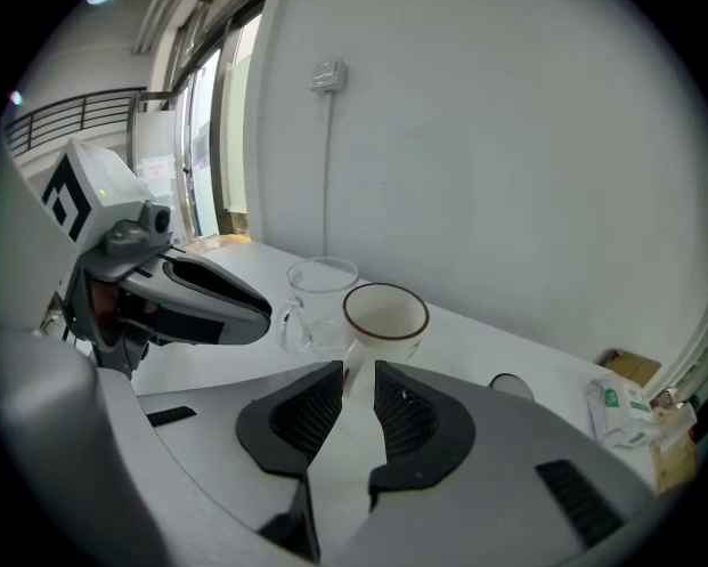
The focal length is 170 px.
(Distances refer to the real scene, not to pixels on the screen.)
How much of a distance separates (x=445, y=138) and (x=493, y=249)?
264 millimetres

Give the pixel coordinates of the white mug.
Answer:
(388, 321)

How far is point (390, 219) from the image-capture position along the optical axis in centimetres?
40.7

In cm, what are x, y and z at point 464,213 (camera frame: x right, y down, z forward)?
(24.2, -15.2, 32.2)

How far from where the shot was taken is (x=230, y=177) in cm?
107.0

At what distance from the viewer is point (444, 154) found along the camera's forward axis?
28.6 cm

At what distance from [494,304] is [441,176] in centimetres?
33.5

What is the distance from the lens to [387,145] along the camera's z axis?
1.076ft

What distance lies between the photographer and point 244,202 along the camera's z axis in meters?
1.110

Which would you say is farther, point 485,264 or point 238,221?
point 238,221

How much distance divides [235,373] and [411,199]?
1.481 ft

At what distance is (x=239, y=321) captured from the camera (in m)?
0.100

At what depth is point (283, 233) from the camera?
0.591 metres

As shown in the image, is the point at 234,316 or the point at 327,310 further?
the point at 327,310

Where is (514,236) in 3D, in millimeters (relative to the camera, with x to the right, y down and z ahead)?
(352, -101, 287)

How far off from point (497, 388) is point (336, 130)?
581mm

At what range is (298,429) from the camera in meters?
0.064

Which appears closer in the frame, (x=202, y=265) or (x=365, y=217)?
(x=202, y=265)
